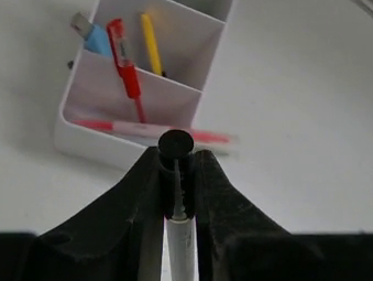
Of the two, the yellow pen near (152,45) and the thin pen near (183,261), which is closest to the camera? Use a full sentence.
Checking the yellow pen near (152,45) against the thin pen near (183,261), the one with less depth is the thin pen.

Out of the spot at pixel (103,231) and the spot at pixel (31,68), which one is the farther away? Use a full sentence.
Seen from the camera, of the spot at pixel (103,231) and the spot at pixel (31,68) the further one is the spot at pixel (31,68).

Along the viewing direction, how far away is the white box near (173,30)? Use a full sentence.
The estimated depth of the white box near (173,30) from the camera is 0.333 m.

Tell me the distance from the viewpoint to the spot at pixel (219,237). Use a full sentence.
Looking through the camera, the spot at pixel (219,237) is about 0.074 m away.

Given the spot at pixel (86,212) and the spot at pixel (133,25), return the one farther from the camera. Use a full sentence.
Of the spot at pixel (86,212) and the spot at pixel (133,25), the more distant from the viewpoint is the spot at pixel (133,25).

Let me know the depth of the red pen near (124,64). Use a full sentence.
Looking through the camera, the red pen near (124,64) is about 0.290 m away.

